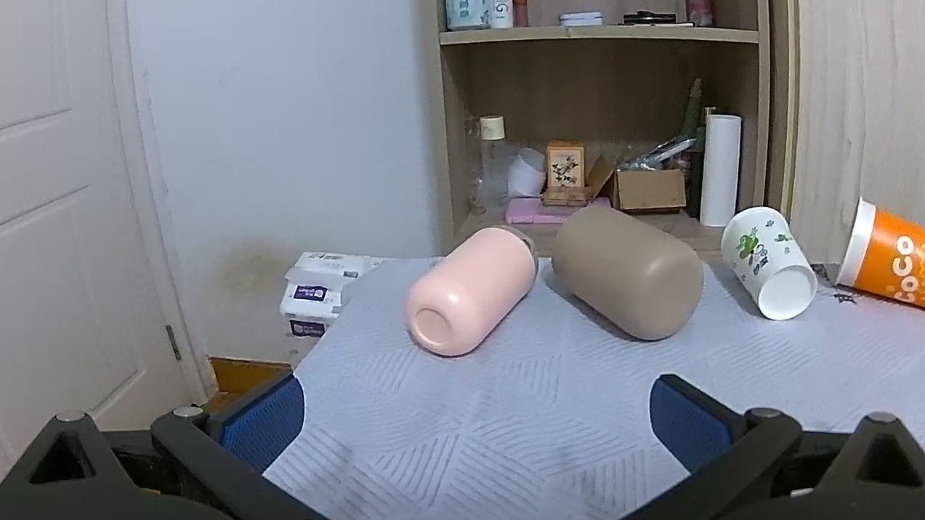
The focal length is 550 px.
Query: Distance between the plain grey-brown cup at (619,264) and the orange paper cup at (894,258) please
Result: 25.5cm
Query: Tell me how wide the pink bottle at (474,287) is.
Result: 5.9cm
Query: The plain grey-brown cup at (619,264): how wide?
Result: 7.3cm
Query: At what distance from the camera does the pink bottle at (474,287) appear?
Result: 36.8cm
